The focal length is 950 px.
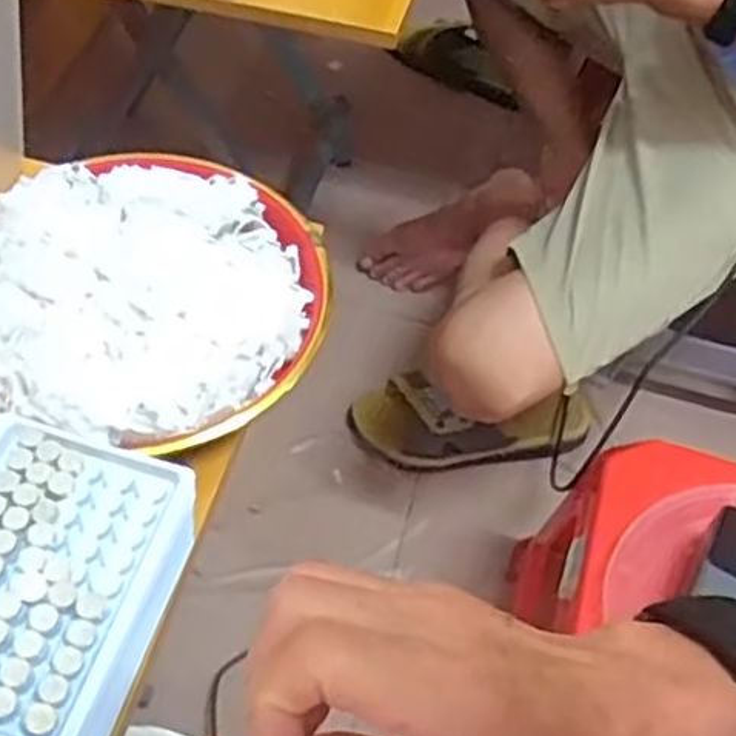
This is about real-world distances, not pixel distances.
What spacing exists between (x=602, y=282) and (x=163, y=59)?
0.554 metres

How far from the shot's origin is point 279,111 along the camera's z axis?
1.243 meters

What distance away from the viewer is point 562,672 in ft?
0.896

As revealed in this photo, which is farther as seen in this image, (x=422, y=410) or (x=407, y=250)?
(x=407, y=250)

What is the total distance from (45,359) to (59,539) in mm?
108

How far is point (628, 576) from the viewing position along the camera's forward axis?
2.348 ft

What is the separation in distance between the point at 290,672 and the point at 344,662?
0.58 inches

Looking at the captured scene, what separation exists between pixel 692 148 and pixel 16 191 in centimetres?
59.6

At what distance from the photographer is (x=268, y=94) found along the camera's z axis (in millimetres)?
1221

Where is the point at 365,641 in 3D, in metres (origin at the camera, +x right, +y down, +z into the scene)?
(-0.001, 0.072, 0.252)

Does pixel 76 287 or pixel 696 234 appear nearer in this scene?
pixel 76 287

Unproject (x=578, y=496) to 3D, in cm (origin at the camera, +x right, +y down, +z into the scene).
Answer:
(18.6, 11.4, 86.7)

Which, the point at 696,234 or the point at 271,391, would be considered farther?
the point at 696,234

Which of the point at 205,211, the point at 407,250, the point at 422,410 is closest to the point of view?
the point at 205,211

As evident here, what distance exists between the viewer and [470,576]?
39.92 inches

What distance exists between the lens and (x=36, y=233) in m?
0.507

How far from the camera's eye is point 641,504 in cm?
75.2

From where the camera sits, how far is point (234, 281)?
52.1 centimetres

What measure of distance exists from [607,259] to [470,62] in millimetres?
690

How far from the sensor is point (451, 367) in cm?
81.2

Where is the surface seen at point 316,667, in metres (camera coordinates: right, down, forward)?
(-0.014, 0.077, 0.247)

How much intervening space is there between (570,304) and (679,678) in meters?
0.560

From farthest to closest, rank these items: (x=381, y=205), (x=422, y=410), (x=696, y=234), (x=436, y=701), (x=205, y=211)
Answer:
1. (x=381, y=205)
2. (x=422, y=410)
3. (x=696, y=234)
4. (x=205, y=211)
5. (x=436, y=701)
